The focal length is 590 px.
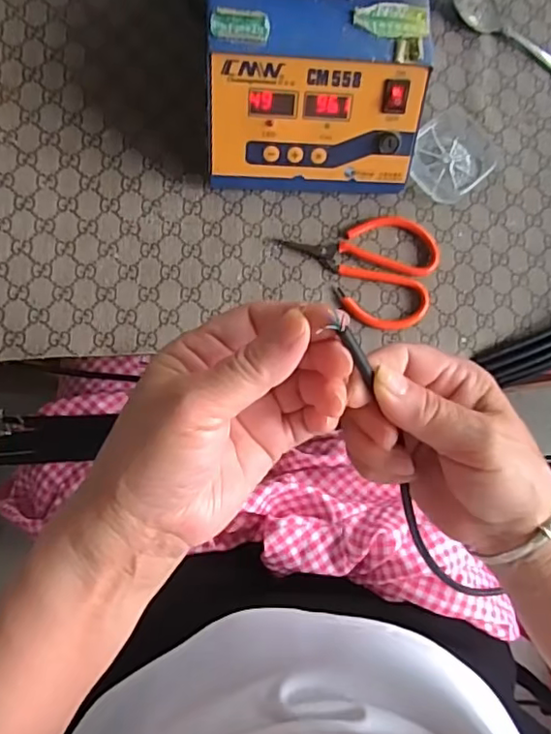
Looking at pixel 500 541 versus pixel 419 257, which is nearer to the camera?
pixel 500 541

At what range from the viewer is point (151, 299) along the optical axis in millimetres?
399

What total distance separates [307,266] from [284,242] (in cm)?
2.3

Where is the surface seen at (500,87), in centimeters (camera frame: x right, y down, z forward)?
(16.7, -20.8, 43.1)

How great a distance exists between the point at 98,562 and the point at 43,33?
1.192 feet

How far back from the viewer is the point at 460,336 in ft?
1.358

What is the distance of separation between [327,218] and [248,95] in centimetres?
10.1

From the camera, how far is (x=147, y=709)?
32.9 centimetres

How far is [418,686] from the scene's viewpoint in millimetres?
333

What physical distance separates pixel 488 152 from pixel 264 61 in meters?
0.185

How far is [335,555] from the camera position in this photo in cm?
41.5

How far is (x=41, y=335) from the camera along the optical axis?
38.7cm

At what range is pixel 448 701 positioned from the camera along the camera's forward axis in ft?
1.097

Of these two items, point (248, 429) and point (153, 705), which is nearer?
point (248, 429)

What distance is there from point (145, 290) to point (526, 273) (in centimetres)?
26.9

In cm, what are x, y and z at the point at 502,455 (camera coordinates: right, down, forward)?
(9.5, 3.7, 24.7)

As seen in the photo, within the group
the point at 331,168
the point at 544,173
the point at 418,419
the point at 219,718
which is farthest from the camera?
the point at 544,173

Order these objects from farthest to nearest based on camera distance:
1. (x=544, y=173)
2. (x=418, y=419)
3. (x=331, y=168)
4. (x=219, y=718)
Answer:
(x=544, y=173) → (x=331, y=168) → (x=219, y=718) → (x=418, y=419)

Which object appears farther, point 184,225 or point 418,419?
point 184,225

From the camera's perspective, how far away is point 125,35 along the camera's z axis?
0.413 m

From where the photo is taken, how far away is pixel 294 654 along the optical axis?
0.333m

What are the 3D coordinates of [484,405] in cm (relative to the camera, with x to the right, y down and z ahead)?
(9.3, 1.7, 26.1)

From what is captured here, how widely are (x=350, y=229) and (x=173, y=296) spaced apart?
0.132 meters
